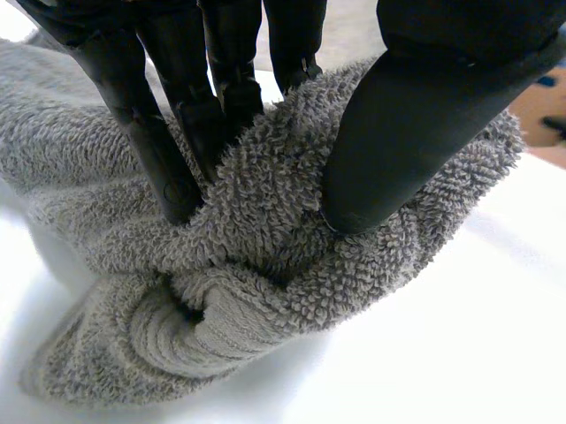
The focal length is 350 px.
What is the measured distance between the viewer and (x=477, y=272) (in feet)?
1.20

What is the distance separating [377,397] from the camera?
28.4cm

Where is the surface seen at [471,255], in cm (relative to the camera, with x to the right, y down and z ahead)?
(20.5, 4.5, 37.6)

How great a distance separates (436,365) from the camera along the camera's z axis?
30.6 centimetres

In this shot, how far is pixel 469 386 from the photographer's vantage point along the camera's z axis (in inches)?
11.82

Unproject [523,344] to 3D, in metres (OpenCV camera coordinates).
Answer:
(0.229, 0.124, 0.329)

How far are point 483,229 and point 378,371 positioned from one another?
21.7 centimetres

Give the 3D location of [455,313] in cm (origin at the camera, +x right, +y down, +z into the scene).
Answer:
(16.8, 9.6, 33.6)

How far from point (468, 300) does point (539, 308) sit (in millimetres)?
78

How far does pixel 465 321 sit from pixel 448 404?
8.1 cm

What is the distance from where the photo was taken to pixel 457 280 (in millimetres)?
356

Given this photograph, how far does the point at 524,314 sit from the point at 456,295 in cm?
7.1

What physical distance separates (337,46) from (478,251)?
2.217 feet

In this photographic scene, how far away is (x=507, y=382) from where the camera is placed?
306 millimetres

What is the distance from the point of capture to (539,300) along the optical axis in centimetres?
35.6

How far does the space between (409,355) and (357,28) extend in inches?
32.12

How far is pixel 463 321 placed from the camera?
13.11 inches

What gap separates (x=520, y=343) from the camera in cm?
32.8
